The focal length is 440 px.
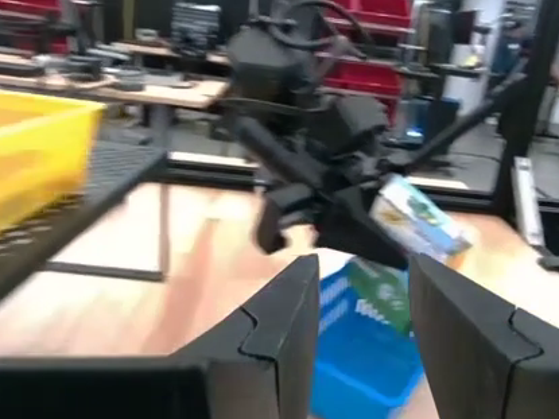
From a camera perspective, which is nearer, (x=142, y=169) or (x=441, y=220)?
(x=441, y=220)

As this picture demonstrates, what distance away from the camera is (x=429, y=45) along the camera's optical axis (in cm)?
390.3

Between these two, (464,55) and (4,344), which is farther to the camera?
(464,55)

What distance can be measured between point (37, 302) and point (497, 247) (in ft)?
1.875

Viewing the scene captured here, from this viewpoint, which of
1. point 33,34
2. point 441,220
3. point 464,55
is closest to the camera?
point 441,220

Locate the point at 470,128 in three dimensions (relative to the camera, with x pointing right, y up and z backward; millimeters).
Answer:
(314, 133, -683)

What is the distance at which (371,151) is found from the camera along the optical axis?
0.393 metres

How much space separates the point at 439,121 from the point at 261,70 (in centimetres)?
384.4

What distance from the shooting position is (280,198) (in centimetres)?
32.1

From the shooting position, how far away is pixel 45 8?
3.855m

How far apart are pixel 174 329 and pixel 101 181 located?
148 millimetres

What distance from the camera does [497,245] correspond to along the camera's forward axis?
0.614 metres

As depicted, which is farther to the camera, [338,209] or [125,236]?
[125,236]

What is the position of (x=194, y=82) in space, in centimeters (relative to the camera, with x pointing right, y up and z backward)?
(-43.0, 65.2, -228.6)

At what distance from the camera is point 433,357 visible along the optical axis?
0.283ft

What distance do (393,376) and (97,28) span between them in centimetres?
424.5

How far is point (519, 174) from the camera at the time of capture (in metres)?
0.680

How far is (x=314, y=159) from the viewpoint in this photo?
38.3 centimetres

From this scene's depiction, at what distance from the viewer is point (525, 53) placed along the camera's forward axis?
0.645 metres

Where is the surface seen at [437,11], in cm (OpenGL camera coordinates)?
(146.2, 184.1, -386.3)

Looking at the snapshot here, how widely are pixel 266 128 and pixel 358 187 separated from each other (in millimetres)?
101

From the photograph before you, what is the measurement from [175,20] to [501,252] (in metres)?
4.078

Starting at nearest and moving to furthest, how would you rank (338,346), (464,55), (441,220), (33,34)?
(441,220) → (338,346) → (33,34) → (464,55)
